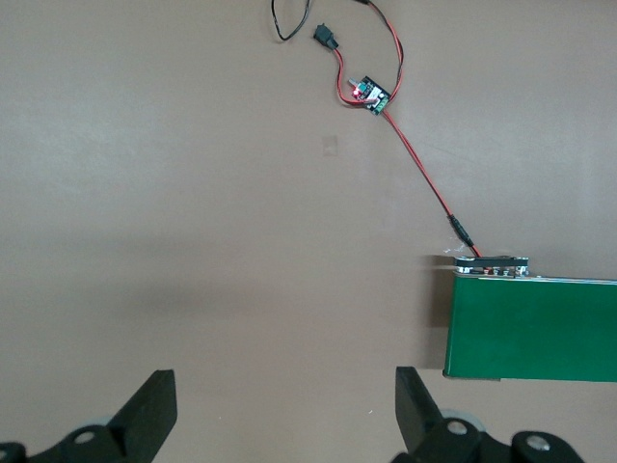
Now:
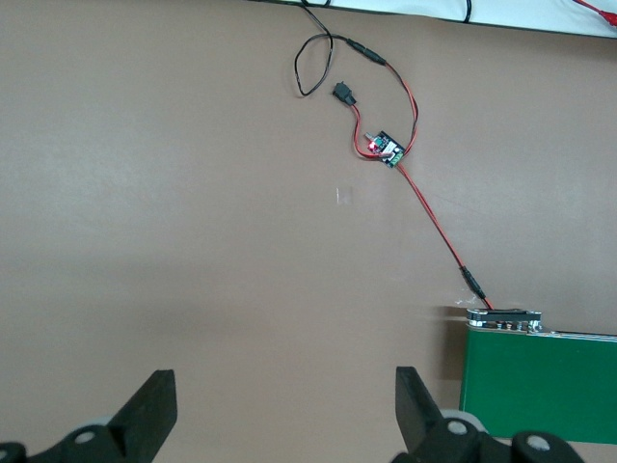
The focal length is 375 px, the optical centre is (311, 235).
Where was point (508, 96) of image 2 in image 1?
[499, 34]
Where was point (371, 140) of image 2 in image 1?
[355, 86]
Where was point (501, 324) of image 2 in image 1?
[488, 270]
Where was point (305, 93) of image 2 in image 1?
[284, 37]
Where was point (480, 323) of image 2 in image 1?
[467, 270]
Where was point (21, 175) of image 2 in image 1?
out of view
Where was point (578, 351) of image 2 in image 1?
[564, 294]
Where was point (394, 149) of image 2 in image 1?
[379, 94]
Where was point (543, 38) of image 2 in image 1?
out of view
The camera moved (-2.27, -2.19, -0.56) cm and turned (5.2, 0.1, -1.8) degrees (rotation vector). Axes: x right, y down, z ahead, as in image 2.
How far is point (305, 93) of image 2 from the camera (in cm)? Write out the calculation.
Same point in image 1: (284, 37)
Lens distortion: small
Without the rotation = (284, 37) rotated by (-5.2, -0.1, 1.8) degrees = (290, 78)
Disparity in x = 290 - 305 = -15 px
Pixels from centre = 290 - 311 = -21 px
Depth = (focal length * move right - pixels from centre * move ahead) / disparity = (375 * (-2.27) - (-21) * (-0.56)) / (-15) = (-851.25 - 11.76) / (-15) = -863.01 / (-15) = 57.5 cm
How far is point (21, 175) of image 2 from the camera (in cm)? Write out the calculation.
Same point in image 1: out of view, so can't triangulate
Estimated depth ~ 56.5 cm
